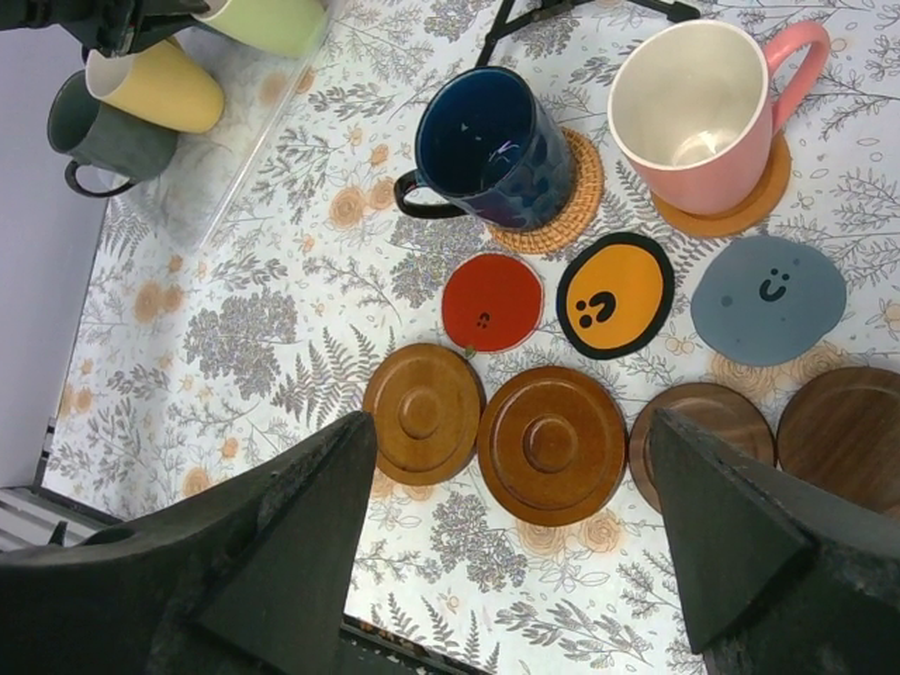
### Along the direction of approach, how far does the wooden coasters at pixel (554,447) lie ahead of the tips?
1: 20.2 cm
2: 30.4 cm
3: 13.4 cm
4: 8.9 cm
3

